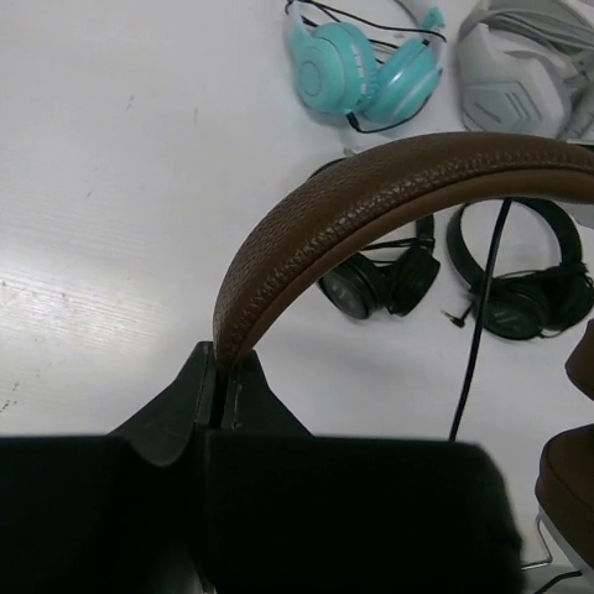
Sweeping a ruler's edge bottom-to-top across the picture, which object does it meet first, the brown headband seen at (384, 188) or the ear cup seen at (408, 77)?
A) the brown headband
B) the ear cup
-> A)
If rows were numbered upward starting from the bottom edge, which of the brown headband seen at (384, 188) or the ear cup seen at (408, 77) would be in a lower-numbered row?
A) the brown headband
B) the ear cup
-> A)
